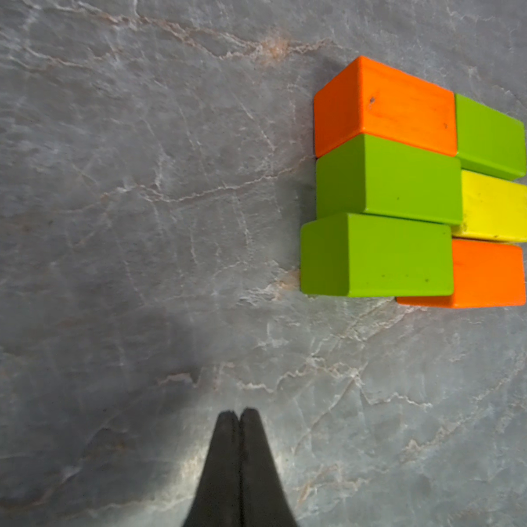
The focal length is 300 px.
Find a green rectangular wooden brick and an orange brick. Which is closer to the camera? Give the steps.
Green rectangular wooden brick: at (491, 134), depth: about 14.9 cm
Orange brick: at (377, 101), depth: about 11.8 cm
Depths: 11.8 < 14.9
Closer: orange brick
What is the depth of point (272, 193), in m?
0.132
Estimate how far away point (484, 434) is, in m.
0.180
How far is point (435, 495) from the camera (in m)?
0.160
